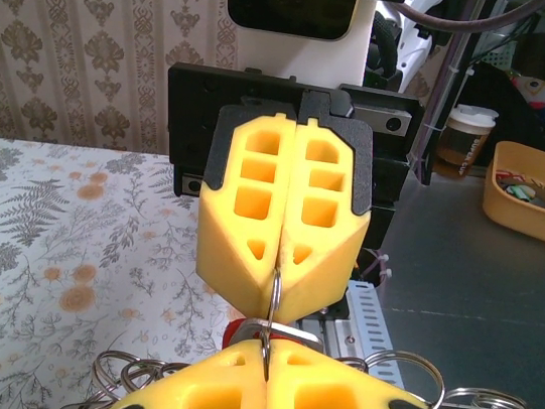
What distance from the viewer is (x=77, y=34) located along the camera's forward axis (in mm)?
668

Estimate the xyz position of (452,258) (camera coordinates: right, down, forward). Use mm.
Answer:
(285, 85, 627)

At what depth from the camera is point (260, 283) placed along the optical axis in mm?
98

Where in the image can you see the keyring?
[274, 303]

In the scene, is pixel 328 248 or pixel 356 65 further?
pixel 356 65

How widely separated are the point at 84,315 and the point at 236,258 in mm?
420

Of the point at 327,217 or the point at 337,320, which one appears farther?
the point at 337,320

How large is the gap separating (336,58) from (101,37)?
65.2 centimetres

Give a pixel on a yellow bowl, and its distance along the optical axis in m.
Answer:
(522,210), 0.670 m

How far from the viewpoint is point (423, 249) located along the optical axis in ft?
2.077

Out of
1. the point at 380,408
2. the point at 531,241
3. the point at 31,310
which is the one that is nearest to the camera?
the point at 380,408

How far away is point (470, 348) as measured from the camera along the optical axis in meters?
0.494

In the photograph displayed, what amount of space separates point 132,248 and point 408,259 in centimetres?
41.3

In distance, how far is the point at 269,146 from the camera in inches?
5.15

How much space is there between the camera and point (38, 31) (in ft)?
2.175

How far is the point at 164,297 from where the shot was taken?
48.6 cm

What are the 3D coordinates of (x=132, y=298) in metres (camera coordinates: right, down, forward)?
(-0.174, 0.117, 0.477)

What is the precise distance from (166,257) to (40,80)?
0.449 metres

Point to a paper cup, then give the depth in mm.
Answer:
[463, 137], 773 mm

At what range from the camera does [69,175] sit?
65.0cm
